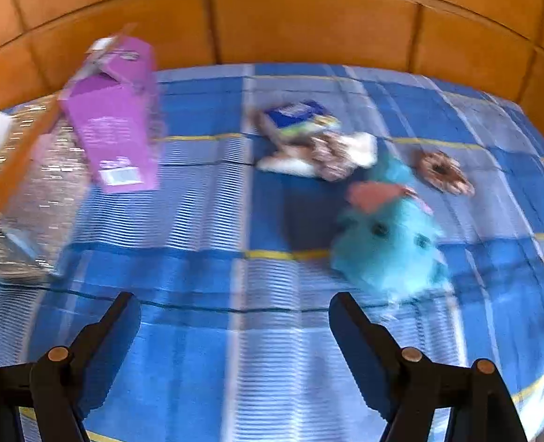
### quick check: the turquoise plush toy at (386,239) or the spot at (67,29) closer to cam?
turquoise plush toy at (386,239)

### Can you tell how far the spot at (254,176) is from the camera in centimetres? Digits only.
28.3

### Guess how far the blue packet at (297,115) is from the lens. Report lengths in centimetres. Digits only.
30.9

